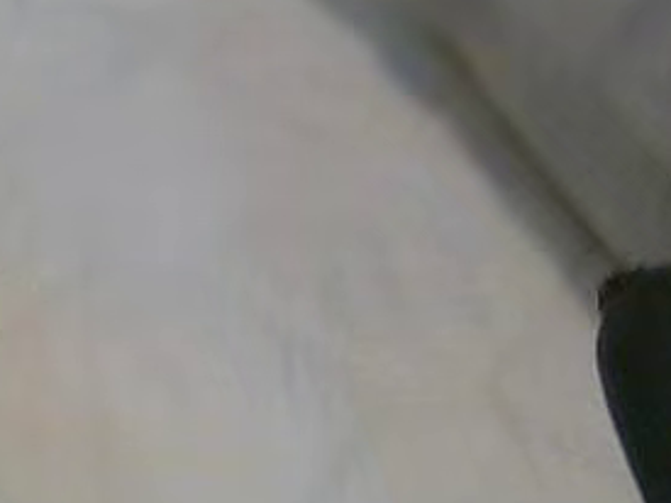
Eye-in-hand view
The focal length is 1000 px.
The estimated depth of pixel (511, 289) from the camera is fourteen inches.
The estimated depth of pixel (281, 470) from the camera is twelve inches.
The estimated depth of pixel (145, 496) from the camera is twelve inches.
The estimated depth of pixel (40, 111) from the camera is seventeen inches.
The estimated depth of pixel (623, 103) from the camera is twelve inches.
The estimated depth of pixel (42, 3) from the camera is nineteen inches.
